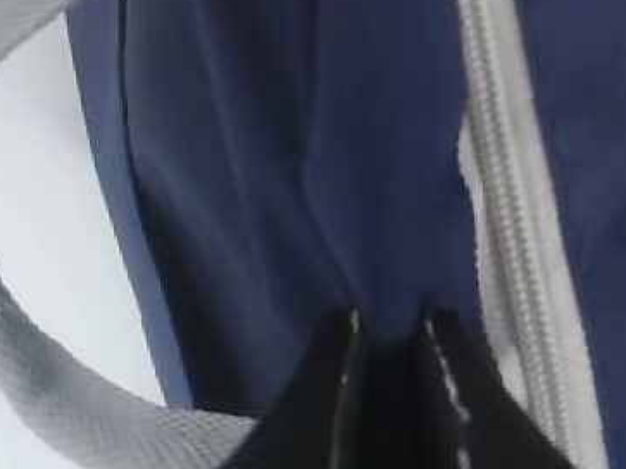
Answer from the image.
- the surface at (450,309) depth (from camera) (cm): 11.3
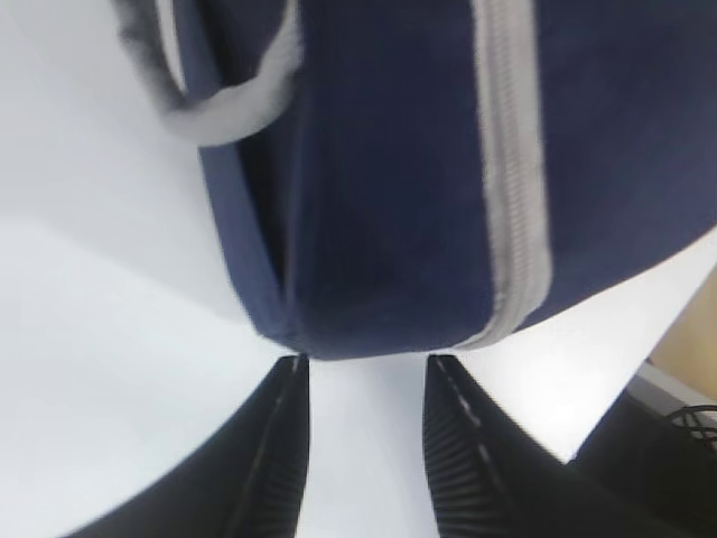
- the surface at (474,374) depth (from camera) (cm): 33.1
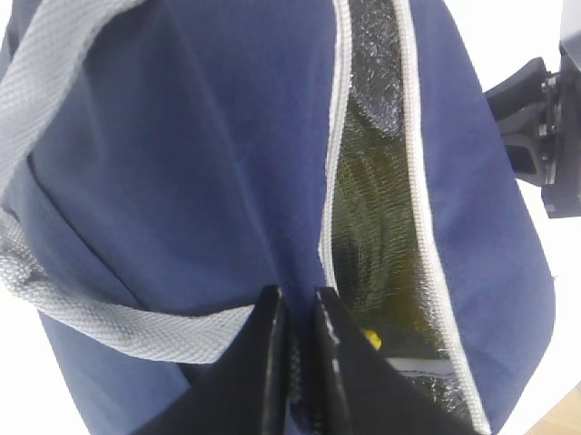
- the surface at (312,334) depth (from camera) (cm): 9.8
